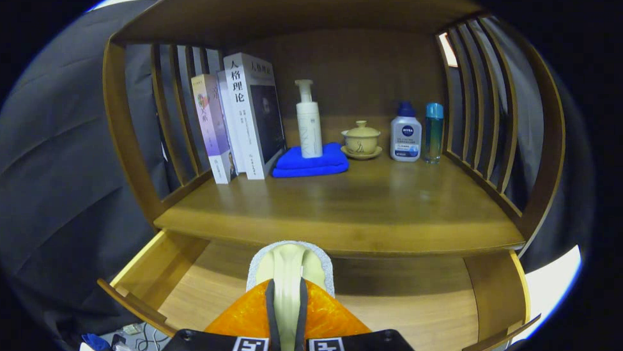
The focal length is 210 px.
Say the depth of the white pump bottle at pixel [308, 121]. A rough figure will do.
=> approximately 40 cm
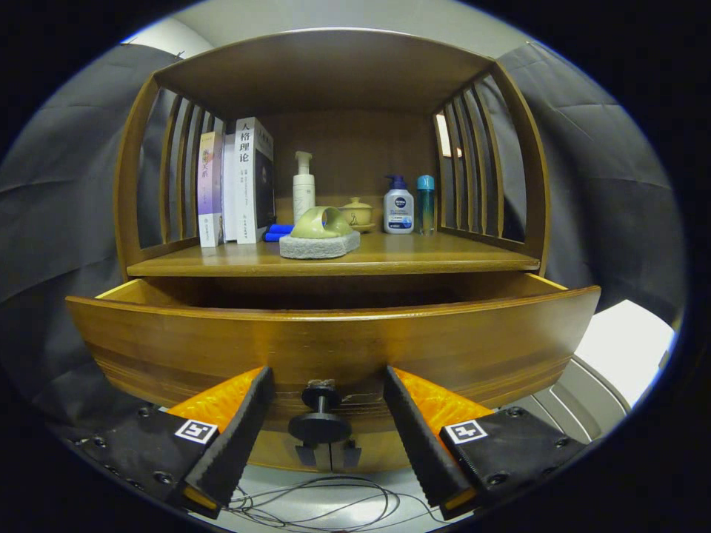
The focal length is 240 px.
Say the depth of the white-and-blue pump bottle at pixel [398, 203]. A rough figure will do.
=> approximately 48 cm
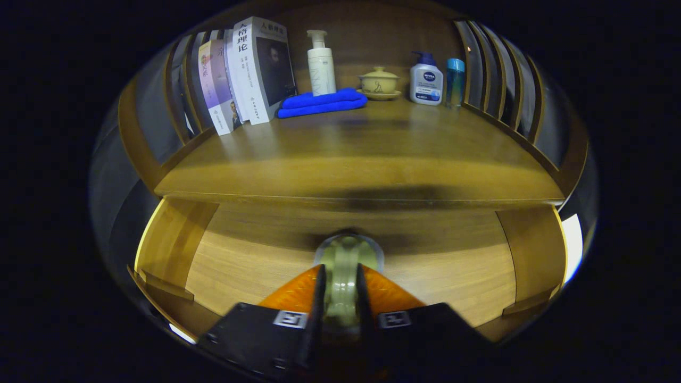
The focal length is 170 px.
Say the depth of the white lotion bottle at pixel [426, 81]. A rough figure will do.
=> approximately 22 cm
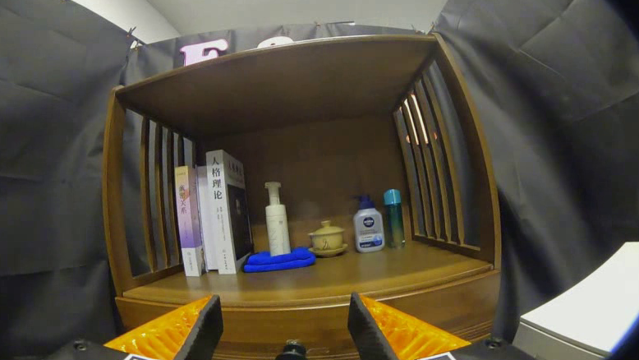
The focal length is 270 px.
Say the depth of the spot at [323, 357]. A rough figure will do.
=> approximately 23 cm
